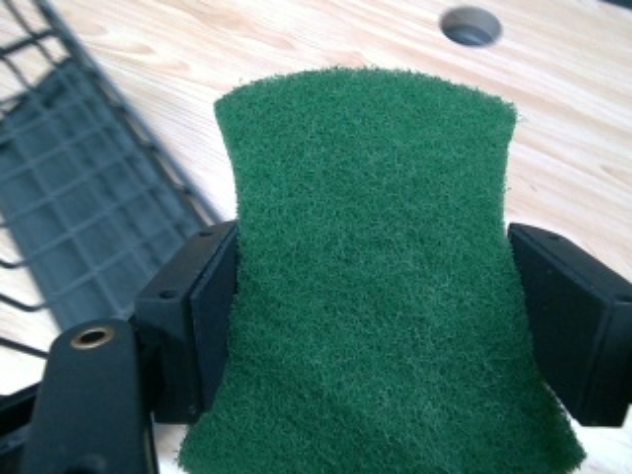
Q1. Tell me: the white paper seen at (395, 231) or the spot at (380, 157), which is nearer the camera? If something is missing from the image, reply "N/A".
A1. N/A

